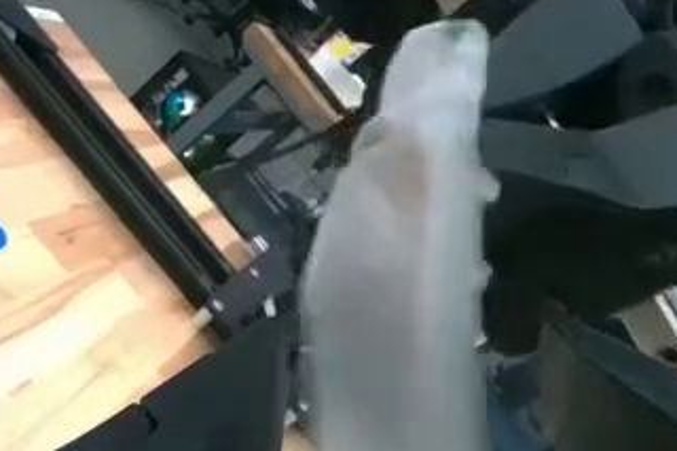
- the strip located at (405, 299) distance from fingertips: 1.1 inches
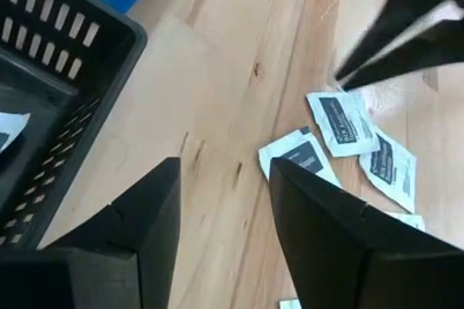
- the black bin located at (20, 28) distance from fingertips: 4.7 inches
